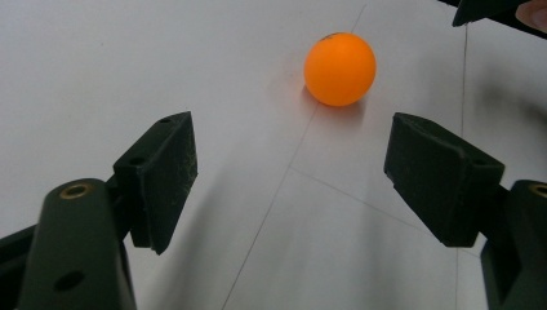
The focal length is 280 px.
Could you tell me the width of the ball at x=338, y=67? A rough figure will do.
0.04 meters
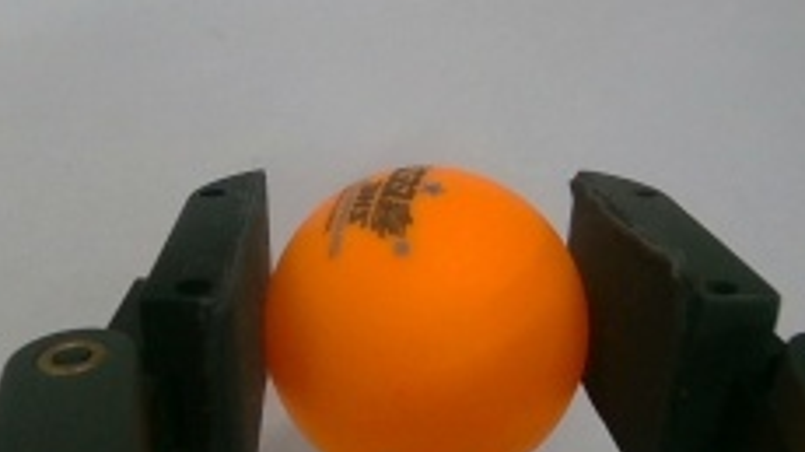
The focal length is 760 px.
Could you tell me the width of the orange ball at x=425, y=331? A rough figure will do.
0.03 meters
